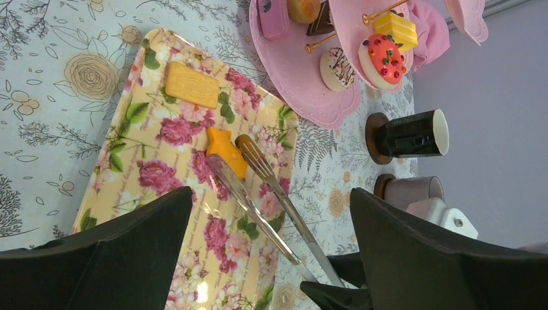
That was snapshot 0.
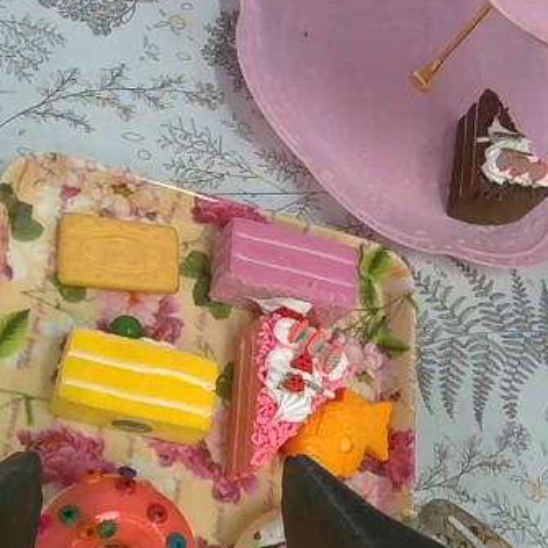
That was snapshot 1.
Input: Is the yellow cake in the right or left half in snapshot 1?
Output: left
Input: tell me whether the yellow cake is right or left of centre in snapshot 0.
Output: right
